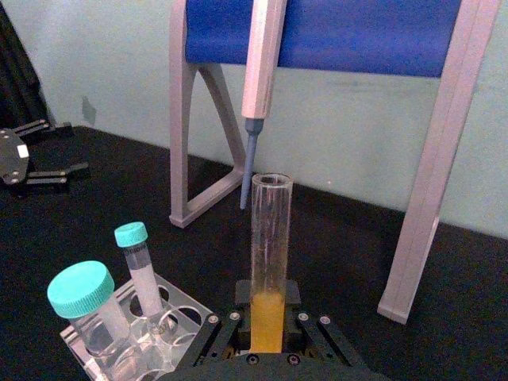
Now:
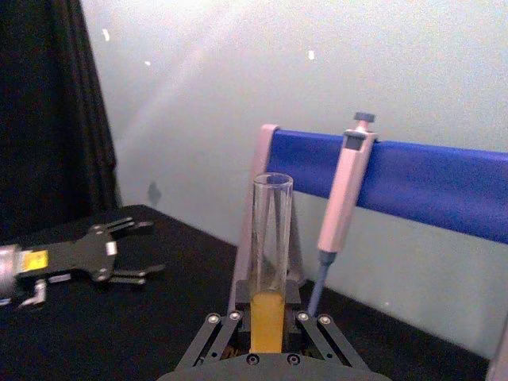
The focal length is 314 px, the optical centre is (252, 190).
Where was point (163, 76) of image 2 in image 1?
out of view
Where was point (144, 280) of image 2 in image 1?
[66, 179]
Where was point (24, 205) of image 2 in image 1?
out of view
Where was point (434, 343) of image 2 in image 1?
[369, 209]
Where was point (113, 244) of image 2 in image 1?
[24, 147]
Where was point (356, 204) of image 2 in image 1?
[278, 63]
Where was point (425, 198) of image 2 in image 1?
[346, 43]
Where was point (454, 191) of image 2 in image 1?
[373, 29]
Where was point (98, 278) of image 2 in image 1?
[10, 181]
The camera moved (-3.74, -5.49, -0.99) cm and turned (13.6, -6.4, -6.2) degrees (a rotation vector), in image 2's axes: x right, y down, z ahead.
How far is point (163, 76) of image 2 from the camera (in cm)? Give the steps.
Same point in image 1: out of view, so can't triangulate
Depth ≈ 69.4 cm
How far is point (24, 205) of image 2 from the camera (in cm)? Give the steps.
Same point in image 1: out of view, so can't triangulate
Depth ≈ 92.9 cm
